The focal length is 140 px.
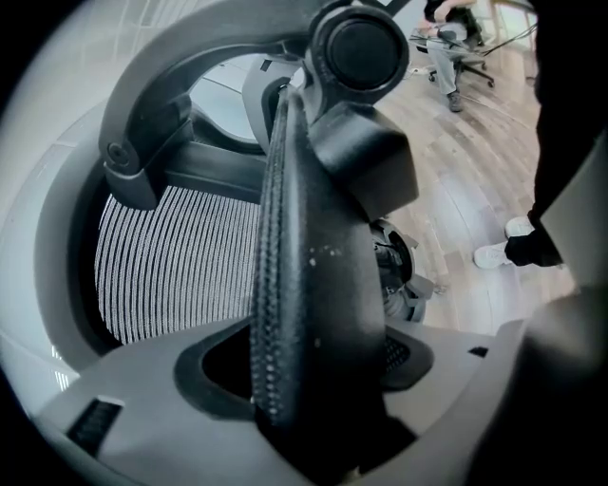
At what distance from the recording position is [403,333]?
6.3cm

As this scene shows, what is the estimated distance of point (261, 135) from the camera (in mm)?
149

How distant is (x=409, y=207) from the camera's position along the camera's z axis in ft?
2.723

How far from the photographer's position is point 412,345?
5.3 centimetres
